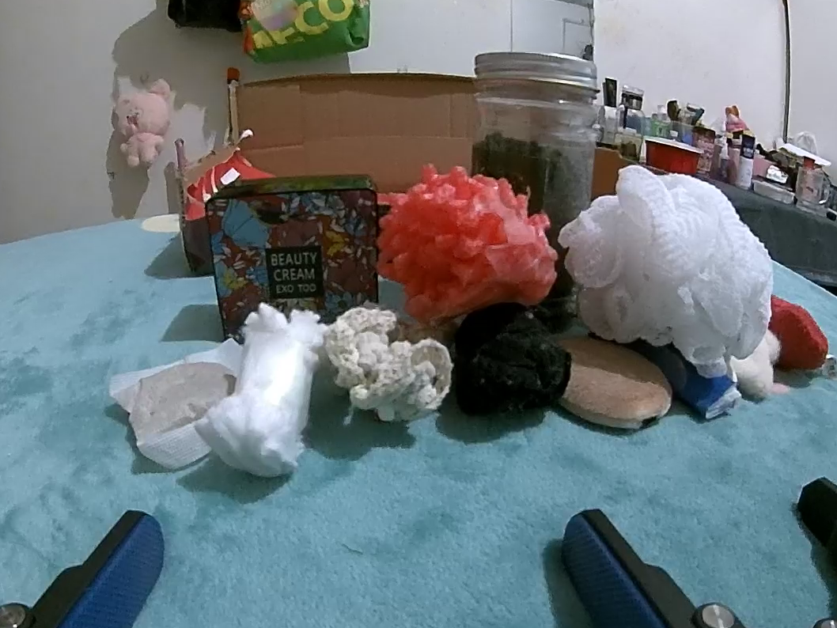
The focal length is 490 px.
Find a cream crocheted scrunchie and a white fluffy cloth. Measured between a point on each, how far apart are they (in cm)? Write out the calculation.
Cream crocheted scrunchie: at (388, 361), depth: about 13.0 cm
White fluffy cloth: at (266, 396), depth: about 12.0 cm
Offset in the image plane: about 3.3 cm
Depth offset = 13.0 - 12.0 = 1.0 cm
Total distance = sqrt(offset in the image plane^2 + depth offset^2) = sqrt(3.3^2 + 1.0^2) = 3.4 cm
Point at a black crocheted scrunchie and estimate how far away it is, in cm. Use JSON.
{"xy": [507, 361], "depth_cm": 13.7}
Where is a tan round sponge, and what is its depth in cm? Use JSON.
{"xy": [618, 380], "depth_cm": 15.4}
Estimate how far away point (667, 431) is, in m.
0.143
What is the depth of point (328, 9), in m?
0.918
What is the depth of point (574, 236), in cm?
16.1
